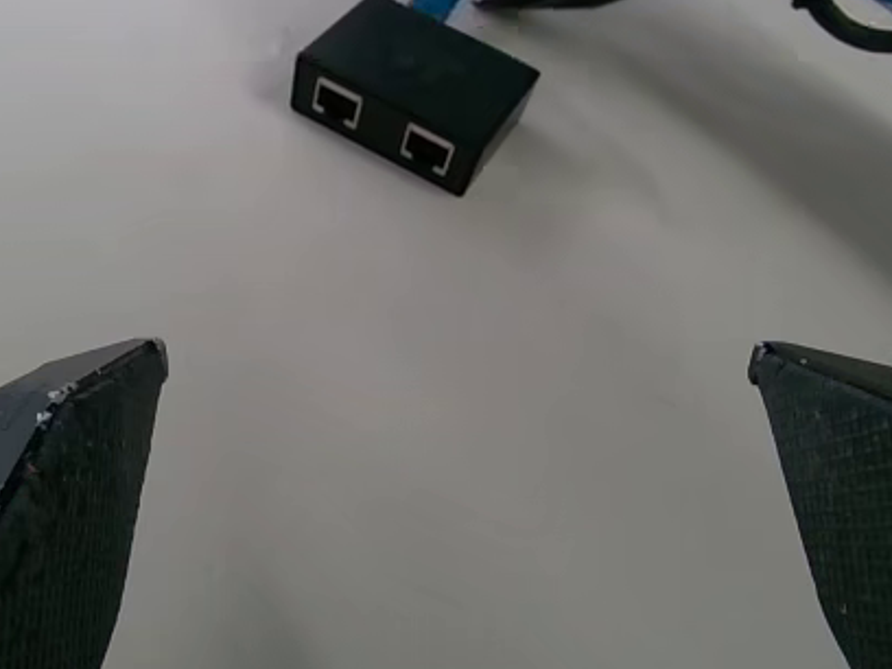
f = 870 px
Prompt: Give your best guess for how wide the small black box is.
Response: Maybe 55 millimetres.

Prompt: From this vantage point, how far off is the small black box?
Response: Roughly 218 millimetres.

